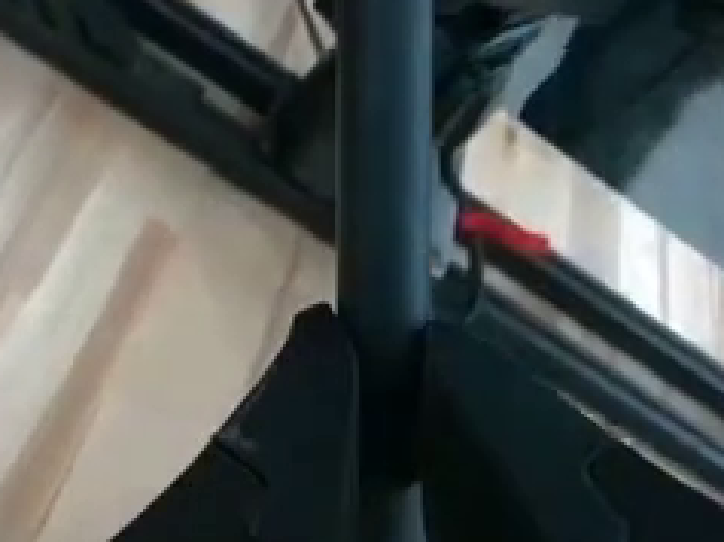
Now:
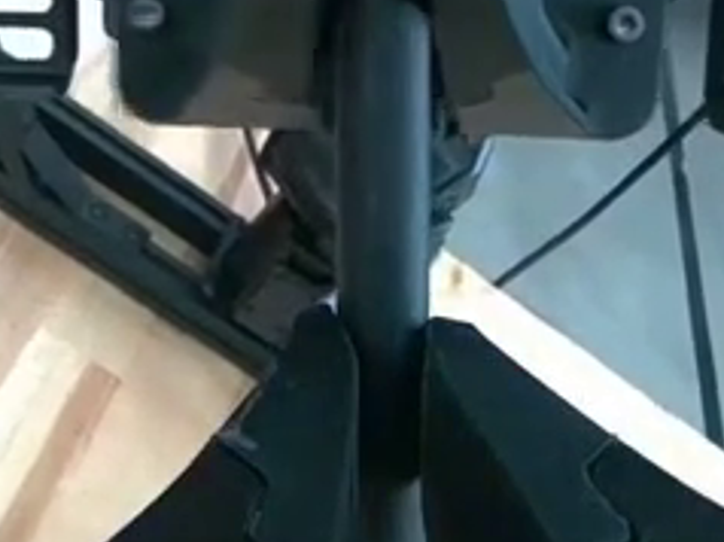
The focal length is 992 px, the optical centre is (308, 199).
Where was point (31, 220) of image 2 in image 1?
[85, 77]
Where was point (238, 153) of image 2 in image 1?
[288, 10]
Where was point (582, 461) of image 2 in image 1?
on the gripper
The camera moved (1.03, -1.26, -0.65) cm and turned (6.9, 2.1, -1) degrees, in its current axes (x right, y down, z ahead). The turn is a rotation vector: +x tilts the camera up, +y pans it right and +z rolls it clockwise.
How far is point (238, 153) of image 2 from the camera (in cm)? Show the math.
Match in image 1: (288, 10)
Lens distortion: small
With the camera's turn undone = (288, 10) rotated by (-6.9, -2.1, 1) degrees = (254, 131)
Parallax in y = 131 - 153 = -22 px
Pixels from centre = 131 - 199 = -68 px
Depth = (focal length · move down - pixels from centre · move ahead) / parallax = (992 · (-1.26) - (-68) · (-0.65)) / (-22) = (-1249.92 - 44.2) / (-22) = -1294.12 / (-22) = 58.8 cm
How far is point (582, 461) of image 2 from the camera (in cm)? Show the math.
Match in image 1: it moves with the camera, so can't triangulate
Estimated depth ≈ 7.2 cm
